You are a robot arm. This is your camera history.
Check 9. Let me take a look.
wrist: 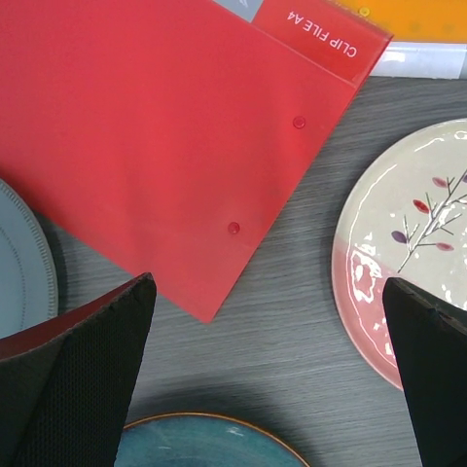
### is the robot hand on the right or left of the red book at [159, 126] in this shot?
right

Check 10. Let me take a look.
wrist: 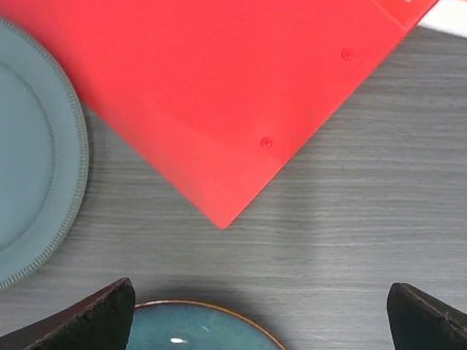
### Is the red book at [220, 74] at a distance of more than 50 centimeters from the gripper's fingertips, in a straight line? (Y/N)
N

